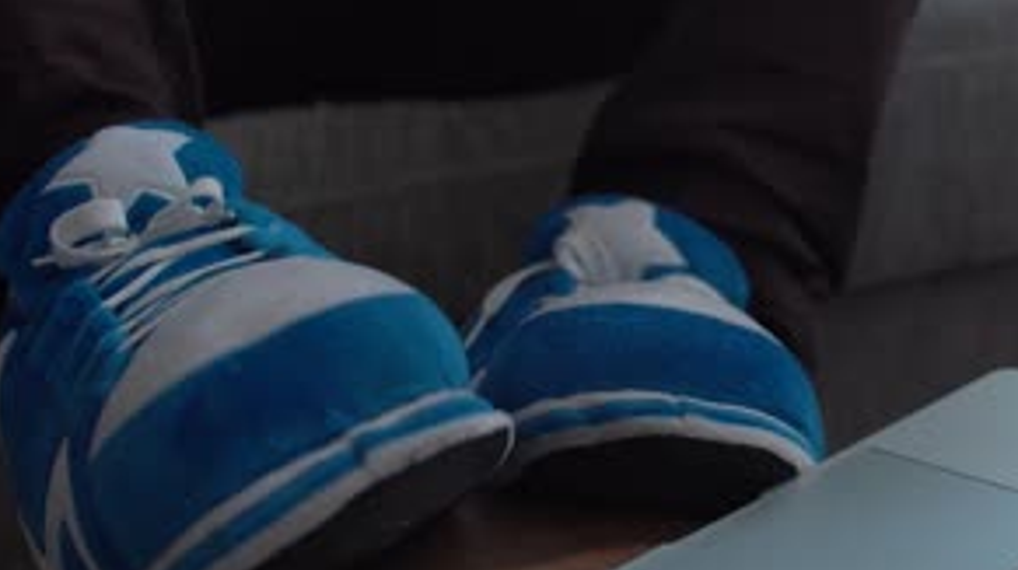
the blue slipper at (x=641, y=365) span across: 14.2 centimetres
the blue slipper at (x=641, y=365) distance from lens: 164.2 centimetres
